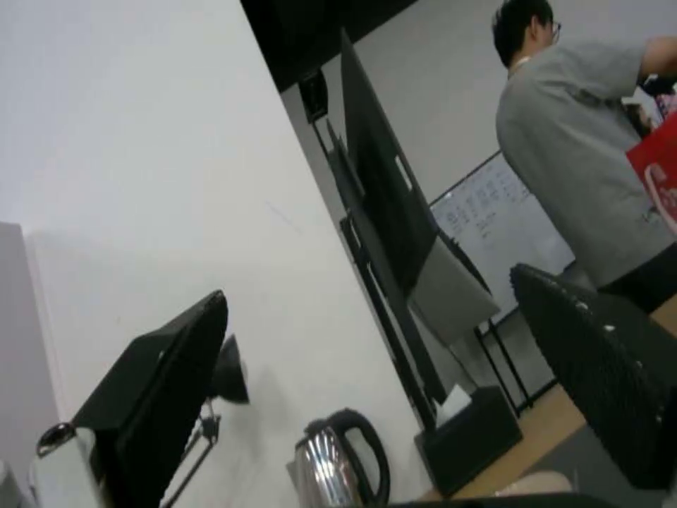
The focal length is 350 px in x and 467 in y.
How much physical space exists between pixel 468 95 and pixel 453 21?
2.019 feet

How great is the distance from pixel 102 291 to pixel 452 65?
3.190 metres

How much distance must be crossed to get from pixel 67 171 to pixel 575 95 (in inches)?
65.61

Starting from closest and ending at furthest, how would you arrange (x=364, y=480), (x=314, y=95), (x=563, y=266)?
(x=364, y=480) < (x=314, y=95) < (x=563, y=266)

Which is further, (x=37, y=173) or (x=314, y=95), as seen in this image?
(x=314, y=95)

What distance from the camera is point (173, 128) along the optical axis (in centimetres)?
104.4

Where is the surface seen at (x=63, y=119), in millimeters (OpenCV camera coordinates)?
(-873, -327, 1069)

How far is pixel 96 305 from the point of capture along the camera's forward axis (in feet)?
3.170

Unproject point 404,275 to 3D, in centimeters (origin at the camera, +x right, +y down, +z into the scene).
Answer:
(20.8, 4.4, 110.7)

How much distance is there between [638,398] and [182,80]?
4.029 ft

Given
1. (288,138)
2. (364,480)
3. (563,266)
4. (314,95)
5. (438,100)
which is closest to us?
(364,480)

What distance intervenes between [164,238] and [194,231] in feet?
0.290

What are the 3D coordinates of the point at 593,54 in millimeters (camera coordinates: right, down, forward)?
(840, -505, 1131)

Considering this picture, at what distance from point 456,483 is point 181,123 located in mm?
1042

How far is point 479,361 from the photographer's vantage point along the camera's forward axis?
2945 mm

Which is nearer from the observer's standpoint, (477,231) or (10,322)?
(10,322)

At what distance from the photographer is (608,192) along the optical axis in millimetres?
1156

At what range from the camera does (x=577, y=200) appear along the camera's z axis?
121.8 centimetres

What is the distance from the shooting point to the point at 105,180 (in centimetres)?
102.6

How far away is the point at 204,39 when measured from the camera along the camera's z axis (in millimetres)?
1095

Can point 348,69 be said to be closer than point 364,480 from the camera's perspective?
No

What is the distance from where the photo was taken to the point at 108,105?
1070 mm

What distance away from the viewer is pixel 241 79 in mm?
1062
